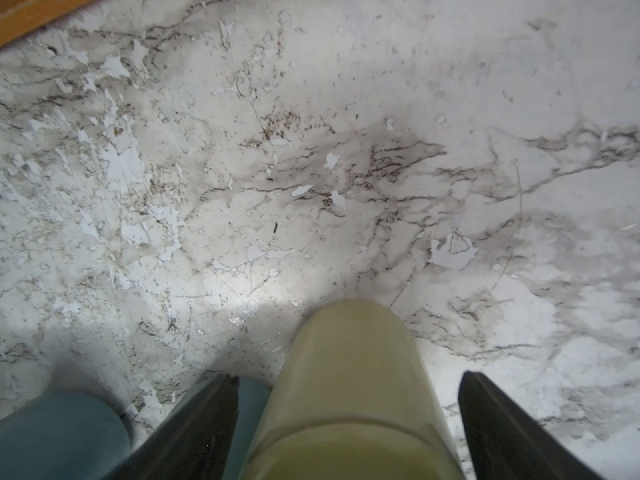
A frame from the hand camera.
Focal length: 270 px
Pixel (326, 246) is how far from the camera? That's 152 mm.
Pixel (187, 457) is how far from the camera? That's 72 mm.
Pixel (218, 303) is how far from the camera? That's 167 mm.
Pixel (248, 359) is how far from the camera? That's 173 mm.
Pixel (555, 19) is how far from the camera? That's 116 mm.
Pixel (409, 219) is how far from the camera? That's 143 mm.
